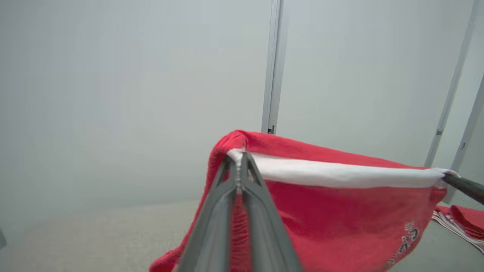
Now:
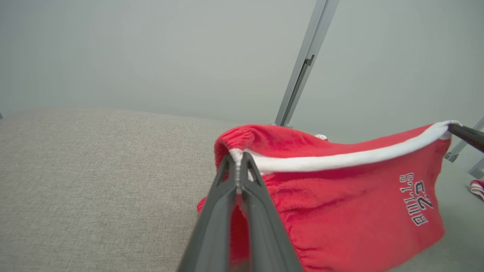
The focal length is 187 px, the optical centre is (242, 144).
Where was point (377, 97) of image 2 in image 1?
[337, 142]
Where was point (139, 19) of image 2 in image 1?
[127, 116]
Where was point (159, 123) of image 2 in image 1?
[149, 206]
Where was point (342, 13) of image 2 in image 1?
[288, 87]
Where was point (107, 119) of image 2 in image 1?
[104, 211]
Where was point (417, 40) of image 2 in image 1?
[354, 94]
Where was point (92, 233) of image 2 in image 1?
out of view
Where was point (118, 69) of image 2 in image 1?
[109, 157]
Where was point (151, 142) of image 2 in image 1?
[143, 227]
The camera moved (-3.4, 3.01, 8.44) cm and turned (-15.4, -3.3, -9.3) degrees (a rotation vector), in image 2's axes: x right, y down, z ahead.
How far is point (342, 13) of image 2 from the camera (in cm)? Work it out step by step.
Match in image 1: (288, 87)
Lens distortion: too large to triangulate
Estimated depth ~ 55.5 cm
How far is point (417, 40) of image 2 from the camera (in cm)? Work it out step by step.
Match in image 1: (354, 94)
Lens distortion: too large to triangulate
Estimated depth ~ 62.1 cm
